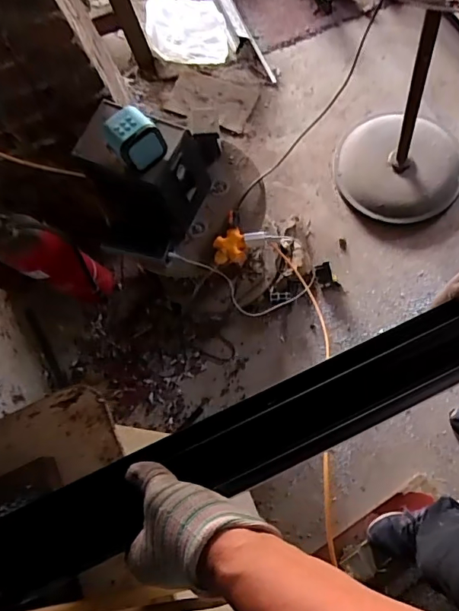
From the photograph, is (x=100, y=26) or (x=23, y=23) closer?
(x=23, y=23)

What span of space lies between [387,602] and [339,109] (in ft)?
5.267

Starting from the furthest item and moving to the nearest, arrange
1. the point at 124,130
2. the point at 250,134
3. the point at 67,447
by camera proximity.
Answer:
1. the point at 250,134
2. the point at 124,130
3. the point at 67,447

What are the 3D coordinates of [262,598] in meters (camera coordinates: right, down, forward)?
(0.023, 0.183, 0.284)

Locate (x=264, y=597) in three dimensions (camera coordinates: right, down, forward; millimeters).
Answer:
(24, 183, 284)

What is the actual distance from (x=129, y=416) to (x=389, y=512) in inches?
31.48

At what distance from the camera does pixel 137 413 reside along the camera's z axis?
146.5 centimetres

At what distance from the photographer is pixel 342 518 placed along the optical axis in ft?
3.932

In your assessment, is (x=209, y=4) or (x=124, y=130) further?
(x=209, y=4)

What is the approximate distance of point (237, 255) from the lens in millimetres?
1138

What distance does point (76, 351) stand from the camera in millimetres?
1565

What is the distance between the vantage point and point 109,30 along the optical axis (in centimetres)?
173.4

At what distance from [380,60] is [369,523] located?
5.018ft

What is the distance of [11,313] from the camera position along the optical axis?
5.423 feet

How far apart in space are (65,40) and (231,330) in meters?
0.788

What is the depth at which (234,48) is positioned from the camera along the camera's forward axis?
1.761 m

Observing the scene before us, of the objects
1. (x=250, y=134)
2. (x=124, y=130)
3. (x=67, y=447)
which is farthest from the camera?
(x=250, y=134)

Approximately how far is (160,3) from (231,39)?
27.4 cm

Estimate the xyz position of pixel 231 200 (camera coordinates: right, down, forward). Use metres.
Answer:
(0.022, -0.255, 1.222)

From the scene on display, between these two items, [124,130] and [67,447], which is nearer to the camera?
[67,447]

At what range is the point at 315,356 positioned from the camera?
1379 mm

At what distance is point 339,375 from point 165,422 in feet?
3.595

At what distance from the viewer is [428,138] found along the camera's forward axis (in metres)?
1.456
